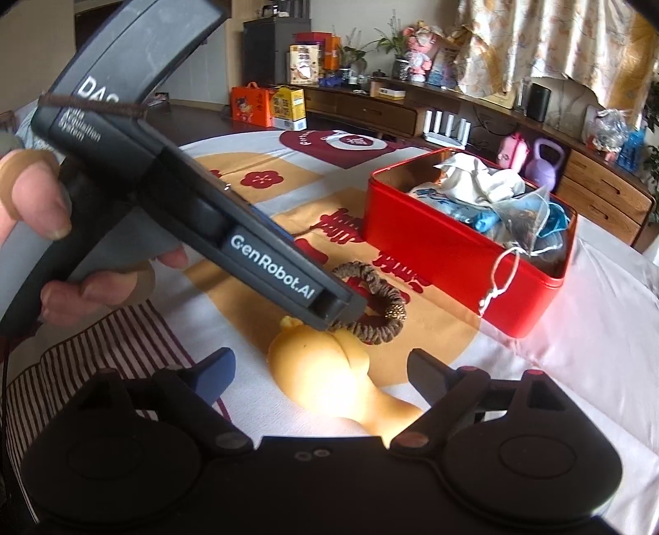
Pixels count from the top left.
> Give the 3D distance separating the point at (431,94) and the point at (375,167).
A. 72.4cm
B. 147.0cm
B.
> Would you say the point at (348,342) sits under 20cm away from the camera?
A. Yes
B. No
A.
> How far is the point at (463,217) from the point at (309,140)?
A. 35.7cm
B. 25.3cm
A.
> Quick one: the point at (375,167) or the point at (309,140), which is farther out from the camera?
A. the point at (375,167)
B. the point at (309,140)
B.
